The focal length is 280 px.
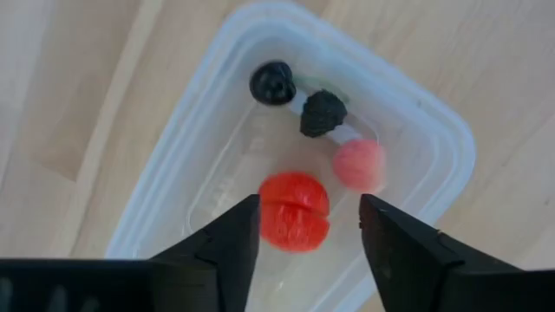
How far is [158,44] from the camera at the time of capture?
0.550ft

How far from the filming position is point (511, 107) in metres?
0.162

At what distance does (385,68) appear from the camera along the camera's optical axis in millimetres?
162

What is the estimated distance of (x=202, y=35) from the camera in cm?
16.5

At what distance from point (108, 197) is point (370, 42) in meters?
0.199

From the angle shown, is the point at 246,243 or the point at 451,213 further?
the point at 451,213

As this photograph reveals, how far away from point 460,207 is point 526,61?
0.092 m

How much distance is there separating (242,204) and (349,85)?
107 millimetres

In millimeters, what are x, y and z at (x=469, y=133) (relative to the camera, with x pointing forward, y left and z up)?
(169, -115, 16)

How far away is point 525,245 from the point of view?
0.183 m

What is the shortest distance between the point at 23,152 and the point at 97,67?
0.276ft

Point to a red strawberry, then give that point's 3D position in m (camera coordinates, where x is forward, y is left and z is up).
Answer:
(294, 211), at (0.147, -0.007, -0.027)

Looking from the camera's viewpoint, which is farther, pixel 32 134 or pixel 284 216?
pixel 32 134

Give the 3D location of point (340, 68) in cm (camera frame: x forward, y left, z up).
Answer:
(16.4, -3.5, 5.3)

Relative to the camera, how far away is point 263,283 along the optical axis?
0.669 ft

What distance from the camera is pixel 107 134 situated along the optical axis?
184 millimetres

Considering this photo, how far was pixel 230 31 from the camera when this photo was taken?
163 millimetres

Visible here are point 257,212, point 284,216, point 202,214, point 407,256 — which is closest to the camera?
point 407,256
